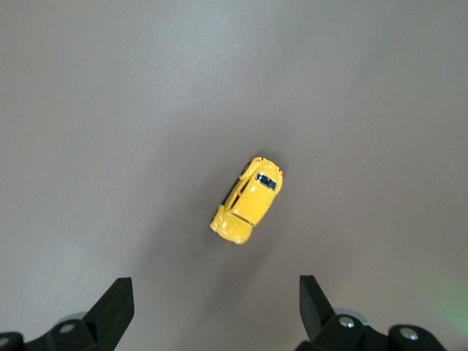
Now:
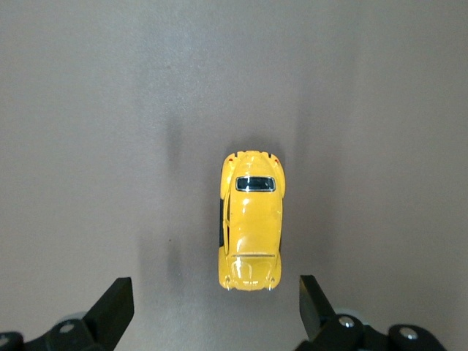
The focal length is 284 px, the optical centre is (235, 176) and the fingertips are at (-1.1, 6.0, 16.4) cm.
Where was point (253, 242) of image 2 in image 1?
[247, 211]
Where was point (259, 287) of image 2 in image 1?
[232, 238]
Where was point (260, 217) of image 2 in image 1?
[258, 200]
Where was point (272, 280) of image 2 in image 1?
[241, 238]
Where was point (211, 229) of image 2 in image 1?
[221, 191]
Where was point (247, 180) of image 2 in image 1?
[260, 176]
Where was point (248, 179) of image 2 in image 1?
[261, 176]
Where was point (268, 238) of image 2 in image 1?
[257, 213]
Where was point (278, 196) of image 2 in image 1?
[274, 194]
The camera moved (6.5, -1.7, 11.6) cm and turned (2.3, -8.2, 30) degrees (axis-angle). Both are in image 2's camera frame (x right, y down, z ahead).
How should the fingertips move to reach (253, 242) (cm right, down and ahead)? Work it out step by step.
In image 1: (247, 211)
Lens distortion: small
Without the rotation = (247, 211) rotated by (-2.3, 8.2, -30) degrees = (306, 201)
Disparity in x = 306 - 253 = 53 px
Pixels from centre = 306 - 235 = 71 px
Depth = (focal length * move right - pixels from centre * move ahead) / disparity = (284 * 6.5 - 71 * 11.6) / 53 = (1846 - 823.6) / 53 = 1022.4 / 53 = 19.3 cm
Right of the camera = (x - centre x) * depth / focal length = (253 - 235) * 19.3 / 284 = 1.2 cm
Down from the camera = (y - centre y) * depth / focal length = (242 - 176) * 19.3 / 284 = 4.5 cm
Offset = (right, down, depth) - fingertips = (1.2, 4.5, 19.3) - (-1.1, 6.0, 16.4) = (2.3, -1.5, 2.9) cm
Between the fingers? no
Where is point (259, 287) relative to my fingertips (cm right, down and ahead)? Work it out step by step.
In image 1: (232, 238)
Lens distortion: small
Without the rotation = (232, 238) rotated by (-2.3, 8.2, -30) degrees = (307, 233)
Disparity in y = 233 - 287 = -54 px
Pixels from centre = 233 - 176 = 57 px
Depth = (focal length * move down - pixels from centre * move ahead) / disparity = (284 * (-1.7) - 57 * 11.6) / (-54) = (-482.8 - 661.2) / (-54) = -1144 / (-54) = 21.2 cm
Right of the camera = (x - centre x) * depth / focal length = (259 - 235) * 21.2 / 284 = 1.8 cm
Down from the camera = (y - centre y) * depth / focal length = (287 - 176) * 21.2 / 284 = 8.3 cm
Offset = (right, down, depth) - fingertips = (1.8, 8.3, 21.2) - (-1.1, 6.0, 16.4) = (2.9, 2.3, 4.8) cm
Between the fingers? no
